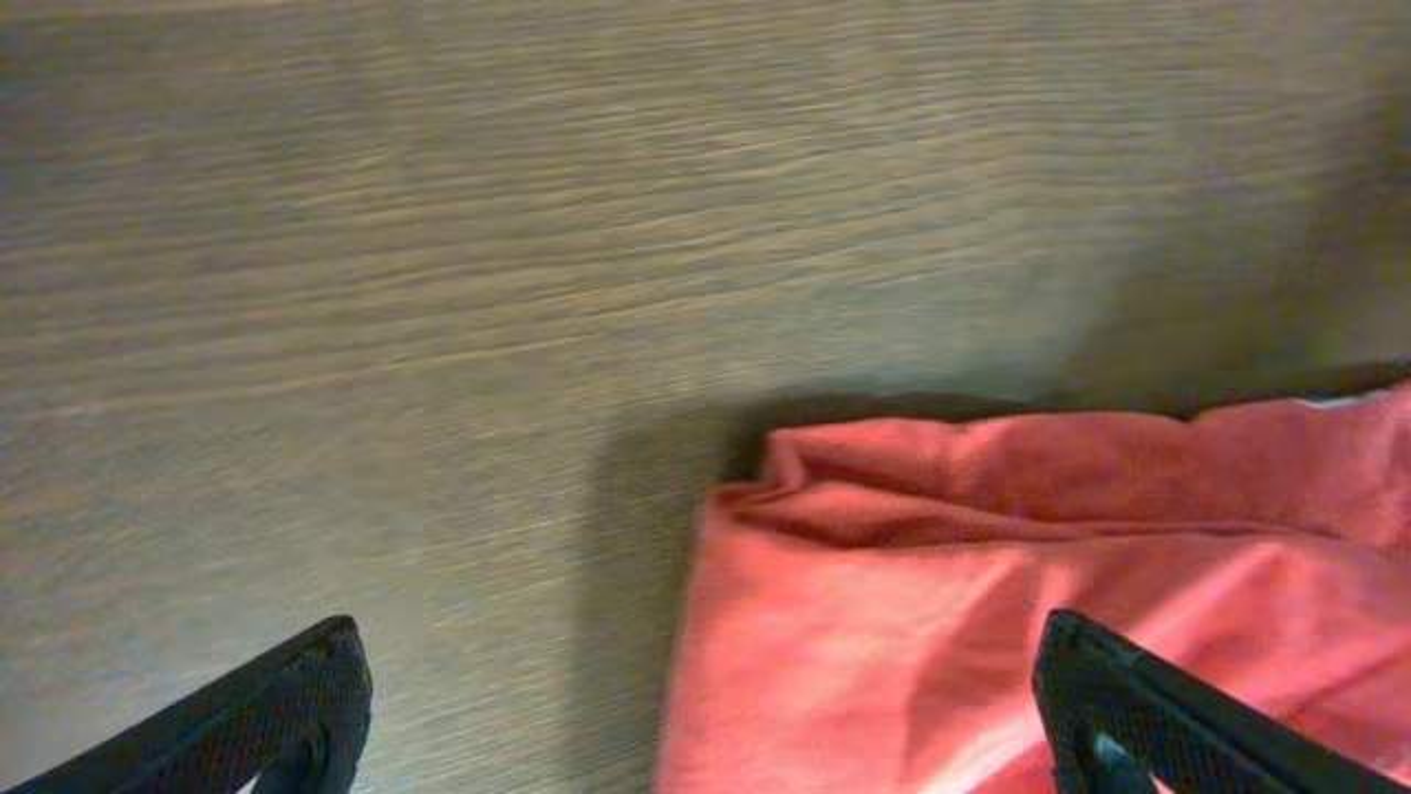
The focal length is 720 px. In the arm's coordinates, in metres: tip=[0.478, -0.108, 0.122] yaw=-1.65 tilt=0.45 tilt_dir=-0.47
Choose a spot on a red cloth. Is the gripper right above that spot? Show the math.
Red cloth: pixel (1213, 528)
Spot straight below the gripper: (628, 489)
Error right in the picture: about 0.171 m
Error up in the picture: about -0.009 m
Picture right, in the arm's axes = (cos(yaw), sin(yaw)) = (cos(-1.65), sin(-1.65)) = (-0.079, -0.997)
Picture up, in the arm's axes = (-sin(yaw), cos(yaw)) = (0.997, -0.079)
Move = error right * picture right + error up * picture up = 0.171 * (-0.079, -0.997) + (-0.009) * (0.997, -0.079) = (-0.022, -0.170) m
Target = tip + move = (0.478, -0.108) + (-0.022, -0.170) = (0.456, -0.278) m
Length of the move = sqrt((-0.022)^2 + (-0.170)^2) = 0.171 m
Lined up (within 0.02 m)? 0.171 >= 0.02, so no
